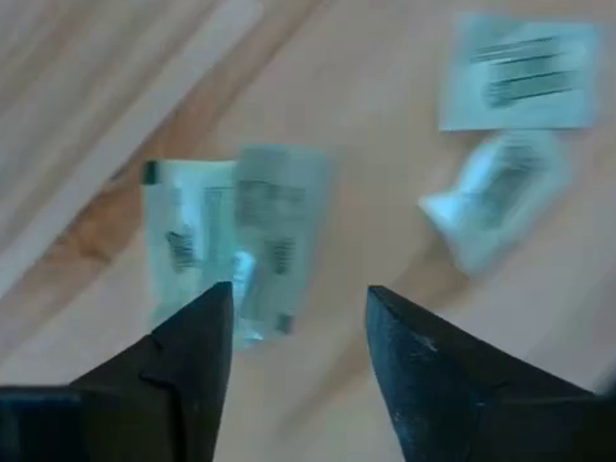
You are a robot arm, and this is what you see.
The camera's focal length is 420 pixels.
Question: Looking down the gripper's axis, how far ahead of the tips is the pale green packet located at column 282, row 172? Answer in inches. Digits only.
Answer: 1.4

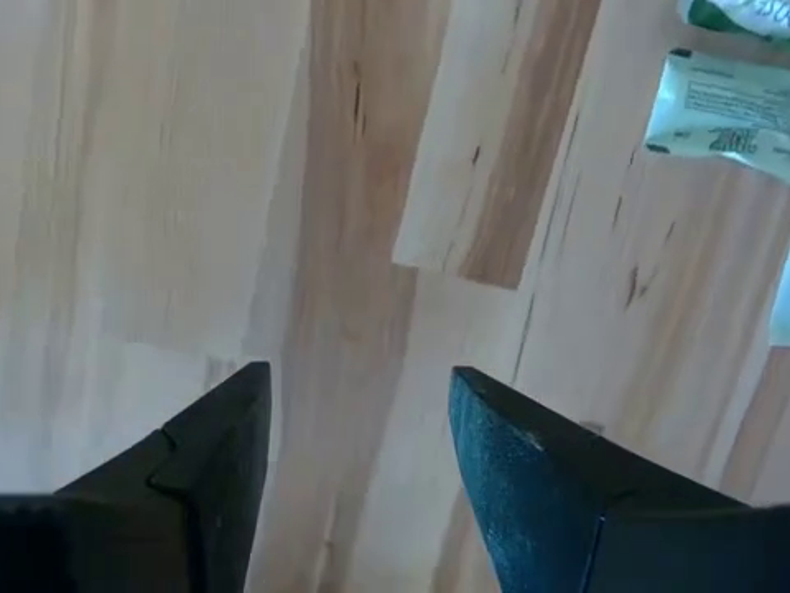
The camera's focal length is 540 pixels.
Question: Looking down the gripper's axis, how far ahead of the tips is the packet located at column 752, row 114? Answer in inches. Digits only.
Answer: 3.1

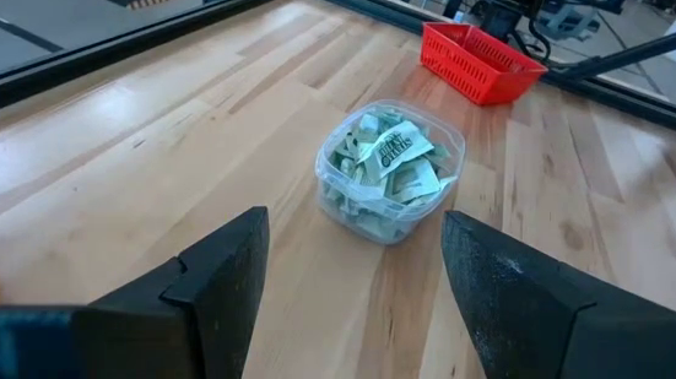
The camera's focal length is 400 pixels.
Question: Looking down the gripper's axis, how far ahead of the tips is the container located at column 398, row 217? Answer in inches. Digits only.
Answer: 6.1

